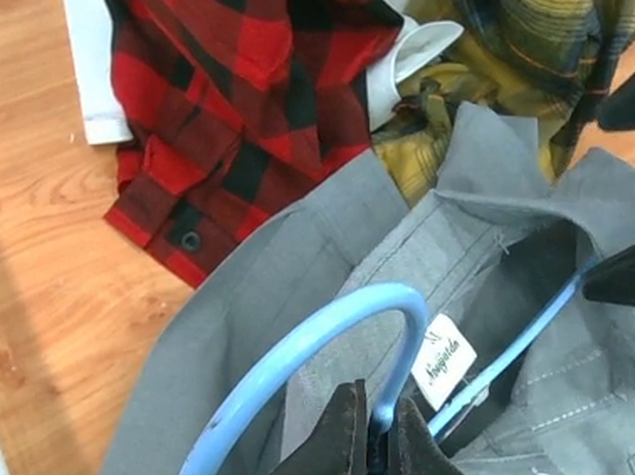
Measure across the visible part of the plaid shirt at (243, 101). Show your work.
Real size ≈ 15.8 cm
Edge pixels: (120, 101), (365, 101)
Apparent size = 365 − 120 = 245 px
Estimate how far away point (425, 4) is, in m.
0.433
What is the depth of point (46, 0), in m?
0.467
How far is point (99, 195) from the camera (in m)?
0.428
